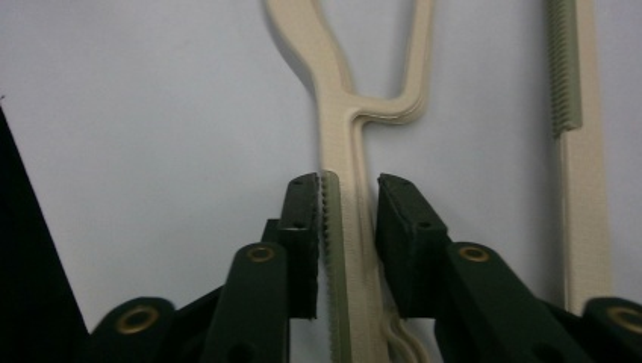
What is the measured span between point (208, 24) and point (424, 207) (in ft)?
0.381

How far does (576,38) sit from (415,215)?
10.2 cm

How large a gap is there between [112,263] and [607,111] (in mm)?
182

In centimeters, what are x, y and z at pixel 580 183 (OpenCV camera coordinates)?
(8.2, 0.1, 10.3)

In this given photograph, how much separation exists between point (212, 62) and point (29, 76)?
0.239 ft

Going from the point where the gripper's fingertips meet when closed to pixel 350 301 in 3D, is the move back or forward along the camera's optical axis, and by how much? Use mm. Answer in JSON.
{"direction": "back", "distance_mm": 29}

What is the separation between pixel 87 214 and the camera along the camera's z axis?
0.369 ft

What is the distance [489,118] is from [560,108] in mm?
22

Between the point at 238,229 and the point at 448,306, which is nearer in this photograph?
the point at 448,306

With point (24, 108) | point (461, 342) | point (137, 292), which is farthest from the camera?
point (24, 108)

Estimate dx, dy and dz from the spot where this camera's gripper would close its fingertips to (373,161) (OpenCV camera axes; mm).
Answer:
(10, -14, 3)

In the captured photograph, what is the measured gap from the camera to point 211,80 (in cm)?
12.7

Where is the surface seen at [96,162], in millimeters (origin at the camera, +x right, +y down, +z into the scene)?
(-81, -7, 118)

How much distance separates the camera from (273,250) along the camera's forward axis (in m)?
0.068

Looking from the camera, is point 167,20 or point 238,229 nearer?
point 238,229

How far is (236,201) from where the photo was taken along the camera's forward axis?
11.2cm

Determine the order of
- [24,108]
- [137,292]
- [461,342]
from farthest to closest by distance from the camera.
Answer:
[24,108], [137,292], [461,342]

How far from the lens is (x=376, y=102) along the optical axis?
118 millimetres

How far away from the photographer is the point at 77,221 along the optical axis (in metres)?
0.112

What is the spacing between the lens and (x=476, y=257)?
65 mm

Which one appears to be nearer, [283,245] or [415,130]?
[283,245]

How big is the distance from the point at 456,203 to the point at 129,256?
0.362 feet

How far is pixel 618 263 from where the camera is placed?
10.4 centimetres

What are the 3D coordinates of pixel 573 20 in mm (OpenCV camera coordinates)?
(92, -59, 119)

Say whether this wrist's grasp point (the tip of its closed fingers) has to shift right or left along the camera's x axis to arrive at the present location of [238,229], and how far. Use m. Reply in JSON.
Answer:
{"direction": "left", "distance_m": 0.036}

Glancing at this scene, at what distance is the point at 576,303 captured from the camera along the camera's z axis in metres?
0.080

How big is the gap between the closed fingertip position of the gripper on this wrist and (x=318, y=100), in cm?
3.7
